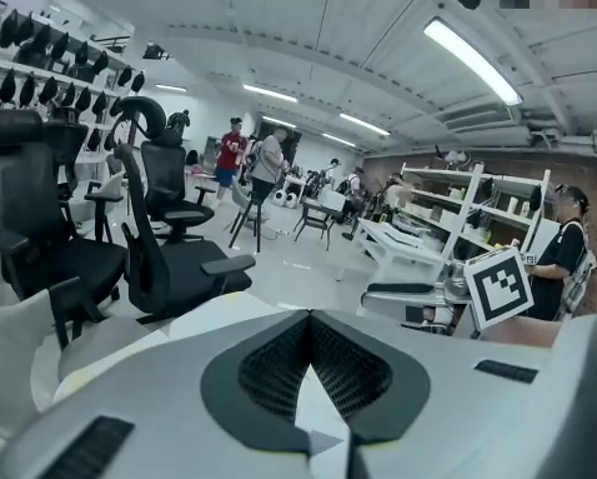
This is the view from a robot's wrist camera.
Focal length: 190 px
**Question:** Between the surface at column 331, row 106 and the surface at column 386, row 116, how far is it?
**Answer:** Roughly 1.39 meters

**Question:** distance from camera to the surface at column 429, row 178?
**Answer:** Roughly 3.18 meters

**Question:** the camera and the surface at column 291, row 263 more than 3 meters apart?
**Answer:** No

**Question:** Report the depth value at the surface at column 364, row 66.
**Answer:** Roughly 2.03 meters

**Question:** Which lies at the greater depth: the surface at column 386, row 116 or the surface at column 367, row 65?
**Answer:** The surface at column 386, row 116

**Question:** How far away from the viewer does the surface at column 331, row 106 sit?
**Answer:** Roughly 3.96 meters

